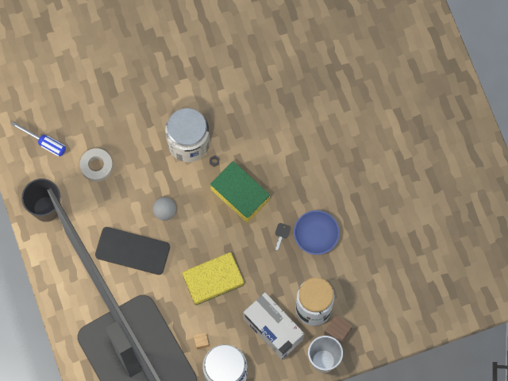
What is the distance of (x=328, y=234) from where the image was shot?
3.370 m

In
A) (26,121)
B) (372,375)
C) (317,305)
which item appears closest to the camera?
(317,305)

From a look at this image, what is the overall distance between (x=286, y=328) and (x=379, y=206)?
13.20 inches

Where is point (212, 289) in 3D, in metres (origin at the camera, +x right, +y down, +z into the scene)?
(-0.083, 0.197, 3.316)

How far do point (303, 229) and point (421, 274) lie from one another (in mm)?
253

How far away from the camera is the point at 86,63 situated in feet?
11.395

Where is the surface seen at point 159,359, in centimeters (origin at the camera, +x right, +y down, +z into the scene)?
(-18.6, 33.5, 329.3)

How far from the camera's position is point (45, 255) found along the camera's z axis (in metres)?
3.361

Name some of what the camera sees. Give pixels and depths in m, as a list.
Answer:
- jar (314, 302): 3.194 m
- cup (40, 199): 3.389 m

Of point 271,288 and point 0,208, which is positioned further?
point 0,208

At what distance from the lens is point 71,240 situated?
10.346 feet

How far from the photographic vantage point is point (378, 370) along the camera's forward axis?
12.998 ft

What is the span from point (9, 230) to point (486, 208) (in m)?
1.259

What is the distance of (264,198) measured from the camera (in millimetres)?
3354

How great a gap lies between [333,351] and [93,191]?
0.590 metres

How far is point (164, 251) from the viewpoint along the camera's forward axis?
335.5 centimetres

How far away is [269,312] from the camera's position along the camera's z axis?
325.7 centimetres

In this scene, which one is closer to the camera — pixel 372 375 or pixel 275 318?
pixel 275 318
